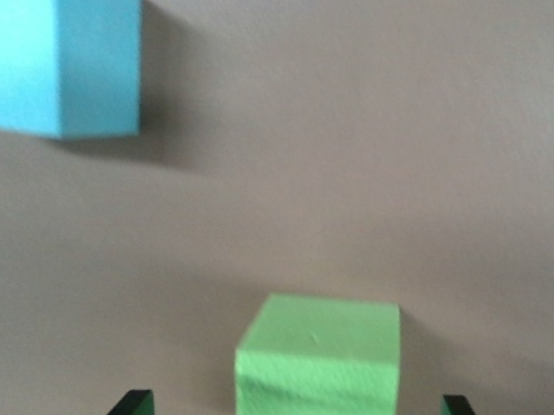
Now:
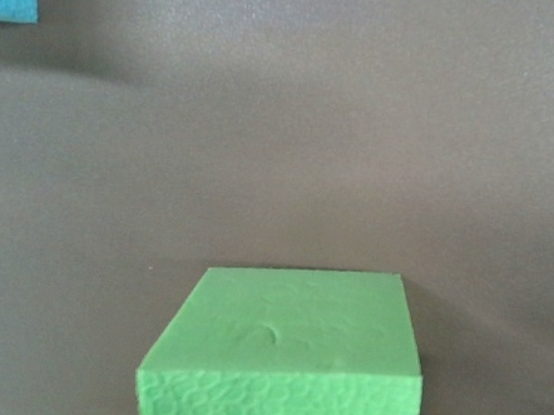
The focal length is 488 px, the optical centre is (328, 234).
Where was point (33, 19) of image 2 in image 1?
[135, 134]
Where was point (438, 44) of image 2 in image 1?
[407, 159]
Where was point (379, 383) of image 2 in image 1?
[374, 372]
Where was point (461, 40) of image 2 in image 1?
[422, 157]
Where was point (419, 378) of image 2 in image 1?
[397, 369]
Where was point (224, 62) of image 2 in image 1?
[266, 165]
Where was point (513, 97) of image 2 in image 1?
[454, 193]
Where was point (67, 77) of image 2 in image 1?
[154, 170]
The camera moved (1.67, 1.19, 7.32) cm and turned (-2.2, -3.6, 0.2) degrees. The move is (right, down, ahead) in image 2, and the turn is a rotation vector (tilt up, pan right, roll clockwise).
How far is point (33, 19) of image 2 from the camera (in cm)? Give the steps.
Match in image 1: (135, 134)
Lens distortion: small
Without the rotation = (135, 134) rotated by (2.2, 3.6, -0.2) degrees = (168, 117)
Shift in x = 168 − 33 = 135 px
Pixels from centre = 168 − 328 = -160 px
Depth = (focal length × move right − pixels from centre × move ahead) ÷ shift = (488 × 1.67 − (-160) × 7.32) ÷ 135 = (814.96 − (-1171.2)) ÷ 135 = 1986.16 ÷ 135 = 14.7 cm
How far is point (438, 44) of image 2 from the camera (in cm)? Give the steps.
Match in image 1: (407, 159)
Lens distortion: small
Without the rotation = (407, 159) rotated by (2.2, 3.6, -0.2) degrees = (439, 138)
Shift in y = 138 − 44 = 94 px
Pixels from centre = 138 − 234 = -96 px
Depth = (focal length × move down − pixels from centre × move ahead) ÷ shift = (488 × 1.19 − (-96) × 7.32) ÷ 94 = (580.72 − (-702.72)) ÷ 94 = 1283.44 ÷ 94 = 13.7 cm
